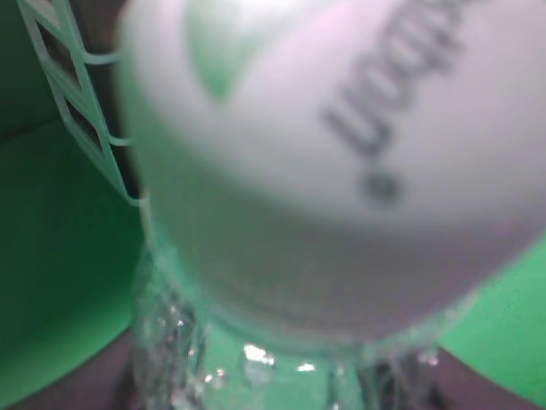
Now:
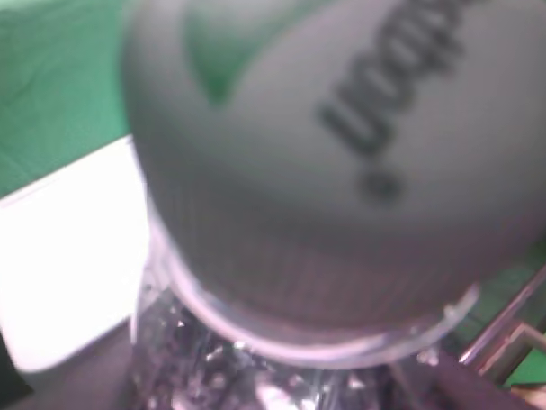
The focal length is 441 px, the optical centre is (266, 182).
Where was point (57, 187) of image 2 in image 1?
out of view
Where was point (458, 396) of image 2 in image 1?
on the gripper
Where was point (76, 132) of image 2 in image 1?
out of view
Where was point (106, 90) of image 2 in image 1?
out of view
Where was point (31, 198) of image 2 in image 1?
out of view
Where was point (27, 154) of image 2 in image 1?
out of view
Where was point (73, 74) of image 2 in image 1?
out of view
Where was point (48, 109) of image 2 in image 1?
out of view
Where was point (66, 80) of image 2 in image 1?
out of view
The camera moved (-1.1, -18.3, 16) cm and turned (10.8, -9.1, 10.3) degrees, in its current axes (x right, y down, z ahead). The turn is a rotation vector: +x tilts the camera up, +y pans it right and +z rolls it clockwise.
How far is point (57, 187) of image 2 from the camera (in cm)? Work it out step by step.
In image 1: out of view, so can't triangulate
Depth: about 40.0 cm
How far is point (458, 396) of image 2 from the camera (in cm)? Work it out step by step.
In image 1: it moves with the camera, so can't triangulate
Depth: about 6.4 cm
